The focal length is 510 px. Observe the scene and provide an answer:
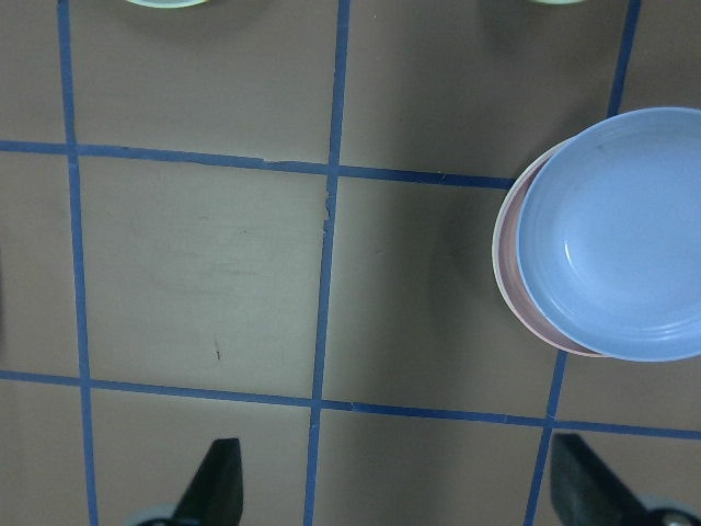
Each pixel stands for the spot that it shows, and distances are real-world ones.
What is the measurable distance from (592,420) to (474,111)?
0.337 m

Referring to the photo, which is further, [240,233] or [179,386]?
[179,386]

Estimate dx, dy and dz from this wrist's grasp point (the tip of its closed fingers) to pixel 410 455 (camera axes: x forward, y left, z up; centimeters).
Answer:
(38.0, -4.7, -14.8)

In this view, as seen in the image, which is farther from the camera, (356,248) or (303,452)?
(303,452)

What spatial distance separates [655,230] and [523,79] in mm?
184

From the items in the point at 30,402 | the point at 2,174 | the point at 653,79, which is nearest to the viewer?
the point at 653,79

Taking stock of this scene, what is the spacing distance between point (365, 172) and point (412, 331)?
0.164m

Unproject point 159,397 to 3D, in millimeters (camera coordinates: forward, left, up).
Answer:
(533, 206, -142)

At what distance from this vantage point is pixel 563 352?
507 millimetres

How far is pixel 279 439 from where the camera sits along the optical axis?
54.1 centimetres

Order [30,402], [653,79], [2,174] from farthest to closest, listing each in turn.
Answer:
1. [30,402]
2. [2,174]
3. [653,79]

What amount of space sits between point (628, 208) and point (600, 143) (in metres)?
0.071

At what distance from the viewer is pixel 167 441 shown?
1.793ft

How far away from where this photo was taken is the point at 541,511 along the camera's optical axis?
55.2 cm

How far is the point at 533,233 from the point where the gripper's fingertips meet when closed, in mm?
327

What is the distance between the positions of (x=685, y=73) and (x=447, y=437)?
0.408 meters

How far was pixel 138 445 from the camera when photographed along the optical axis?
0.549 m

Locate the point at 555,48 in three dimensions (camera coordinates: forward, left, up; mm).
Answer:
(435, -173, 184)

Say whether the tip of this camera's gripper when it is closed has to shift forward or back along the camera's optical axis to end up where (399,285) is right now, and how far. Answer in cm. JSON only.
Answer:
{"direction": "forward", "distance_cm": 33.2}

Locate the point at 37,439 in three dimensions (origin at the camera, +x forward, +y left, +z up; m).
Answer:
(0.552, 0.347, -0.195)

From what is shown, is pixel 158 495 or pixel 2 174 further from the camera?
pixel 158 495

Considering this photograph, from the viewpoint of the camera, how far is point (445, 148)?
0.458 m

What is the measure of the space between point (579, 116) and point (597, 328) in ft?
0.621

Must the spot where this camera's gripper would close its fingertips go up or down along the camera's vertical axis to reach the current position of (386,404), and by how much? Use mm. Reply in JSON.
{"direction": "down", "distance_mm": 90}

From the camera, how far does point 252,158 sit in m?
0.464

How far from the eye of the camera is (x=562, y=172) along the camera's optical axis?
0.432m

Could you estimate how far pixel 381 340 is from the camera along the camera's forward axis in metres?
0.508
